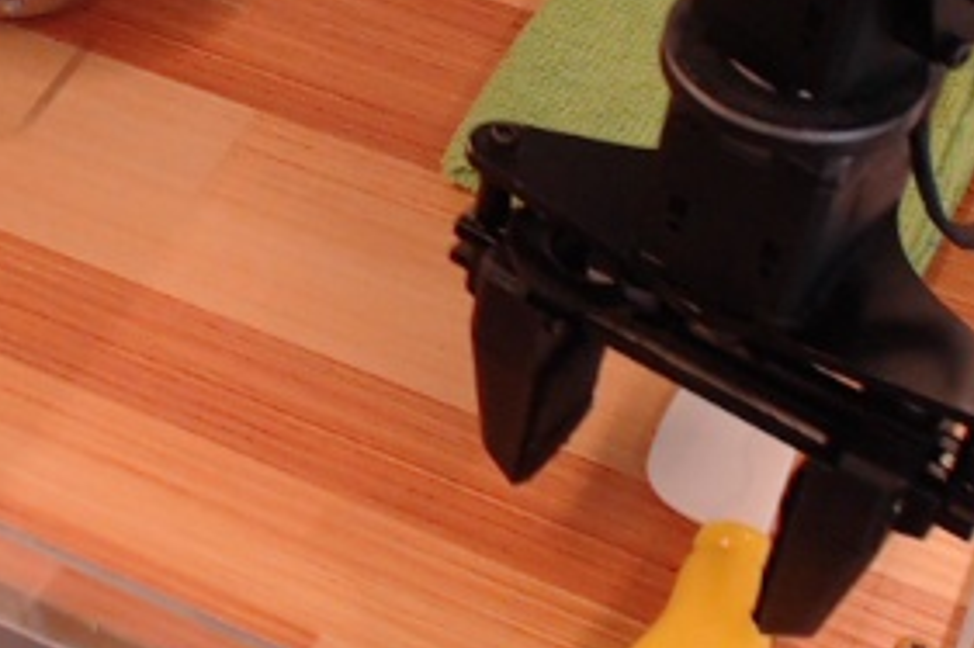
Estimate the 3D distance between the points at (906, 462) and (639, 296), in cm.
5.4
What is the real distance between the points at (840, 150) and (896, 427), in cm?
5.7
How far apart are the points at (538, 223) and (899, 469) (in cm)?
7.3
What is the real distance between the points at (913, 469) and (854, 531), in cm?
1.5
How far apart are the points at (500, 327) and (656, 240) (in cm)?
4.1
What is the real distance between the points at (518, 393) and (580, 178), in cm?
4.3
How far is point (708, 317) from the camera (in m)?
0.34
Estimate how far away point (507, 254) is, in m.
0.36
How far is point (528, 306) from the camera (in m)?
0.36
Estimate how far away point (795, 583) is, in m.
0.36
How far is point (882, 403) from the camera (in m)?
0.34
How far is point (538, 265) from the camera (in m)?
0.36
